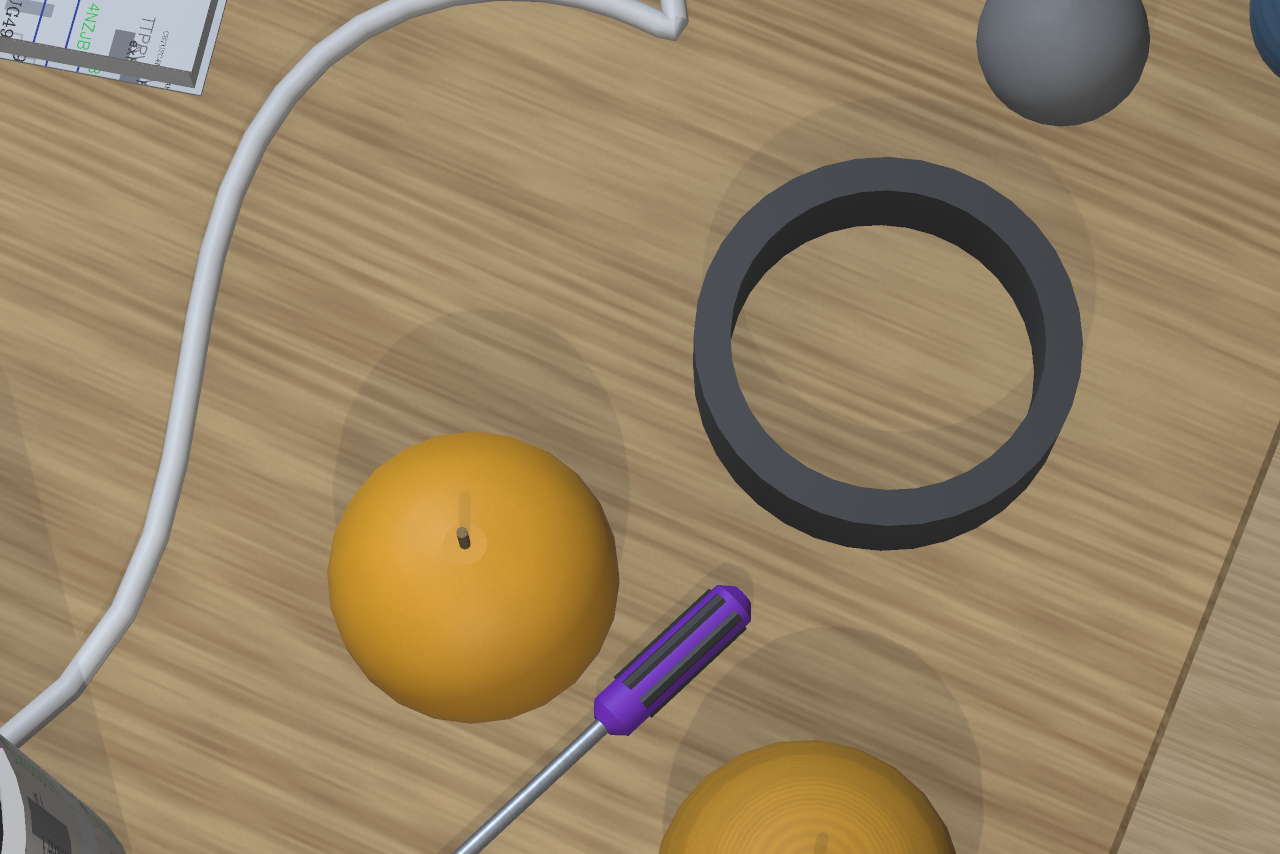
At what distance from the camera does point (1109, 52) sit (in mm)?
694

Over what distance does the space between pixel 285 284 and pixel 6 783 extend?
20.2 cm

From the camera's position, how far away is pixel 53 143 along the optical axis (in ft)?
2.396

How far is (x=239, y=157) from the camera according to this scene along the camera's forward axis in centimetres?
72.2

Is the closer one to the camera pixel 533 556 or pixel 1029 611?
pixel 533 556

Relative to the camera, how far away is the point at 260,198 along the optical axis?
2.380 feet

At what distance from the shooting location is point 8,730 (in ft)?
2.231

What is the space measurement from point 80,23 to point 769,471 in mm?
210

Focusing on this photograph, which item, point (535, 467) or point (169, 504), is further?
point (169, 504)

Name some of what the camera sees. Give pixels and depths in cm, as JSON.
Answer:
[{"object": "screwdriver", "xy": [638, 692], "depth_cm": 67.5}]

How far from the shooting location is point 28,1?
72.4 cm

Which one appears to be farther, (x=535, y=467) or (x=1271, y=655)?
(x=1271, y=655)

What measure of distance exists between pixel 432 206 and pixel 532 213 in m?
0.025

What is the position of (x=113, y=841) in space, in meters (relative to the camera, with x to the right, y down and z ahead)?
(-0.121, 0.096, 0.659)

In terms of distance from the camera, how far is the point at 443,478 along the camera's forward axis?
64.3 cm

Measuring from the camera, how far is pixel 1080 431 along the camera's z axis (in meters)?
0.706

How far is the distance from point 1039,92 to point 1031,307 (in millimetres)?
53

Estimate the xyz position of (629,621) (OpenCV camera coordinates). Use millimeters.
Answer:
(-3, 47, 693)
